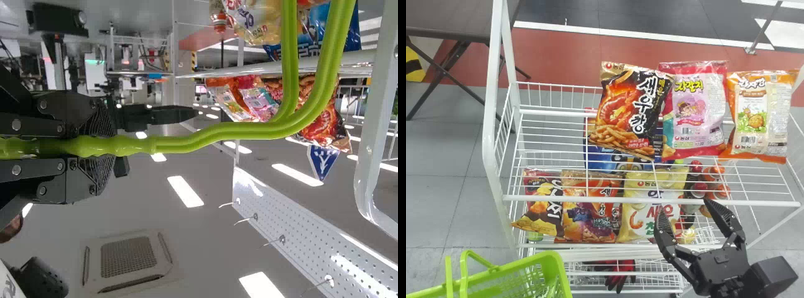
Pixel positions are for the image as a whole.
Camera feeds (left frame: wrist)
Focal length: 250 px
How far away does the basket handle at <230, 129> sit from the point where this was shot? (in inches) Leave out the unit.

5

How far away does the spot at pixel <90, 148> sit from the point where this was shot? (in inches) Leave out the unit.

6

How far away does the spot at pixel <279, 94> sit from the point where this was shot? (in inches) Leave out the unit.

29

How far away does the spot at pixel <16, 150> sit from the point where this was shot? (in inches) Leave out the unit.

5

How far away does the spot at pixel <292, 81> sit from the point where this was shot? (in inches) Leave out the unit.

6

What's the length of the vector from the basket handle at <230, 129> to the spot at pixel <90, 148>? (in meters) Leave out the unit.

0.08

